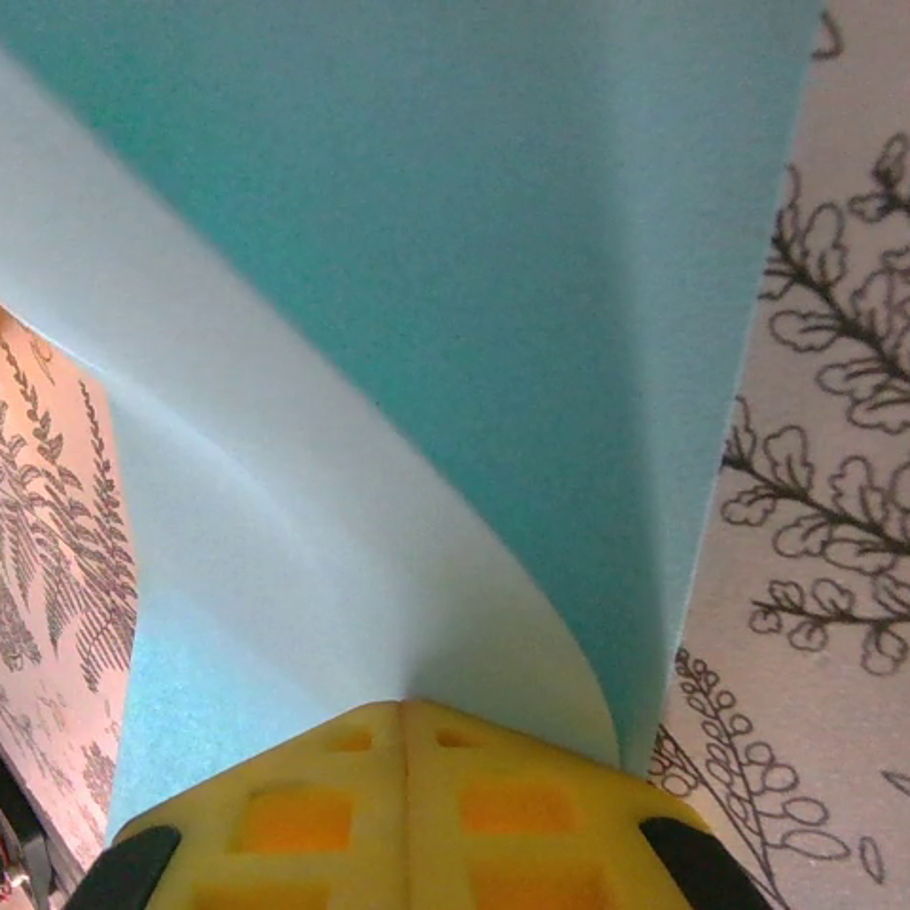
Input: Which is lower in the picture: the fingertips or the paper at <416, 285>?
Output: The fingertips
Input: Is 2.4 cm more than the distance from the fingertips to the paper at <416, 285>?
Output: No
